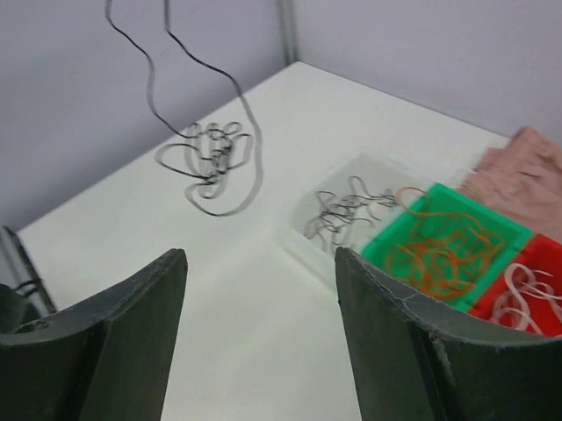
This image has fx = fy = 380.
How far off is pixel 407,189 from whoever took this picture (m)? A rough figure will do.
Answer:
0.50
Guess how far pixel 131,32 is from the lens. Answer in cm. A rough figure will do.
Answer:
66
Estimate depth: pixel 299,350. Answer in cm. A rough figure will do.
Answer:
45
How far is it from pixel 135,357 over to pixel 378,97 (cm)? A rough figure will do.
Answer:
77
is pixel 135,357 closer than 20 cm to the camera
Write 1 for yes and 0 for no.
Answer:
1
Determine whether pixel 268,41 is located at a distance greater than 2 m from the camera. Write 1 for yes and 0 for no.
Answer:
0
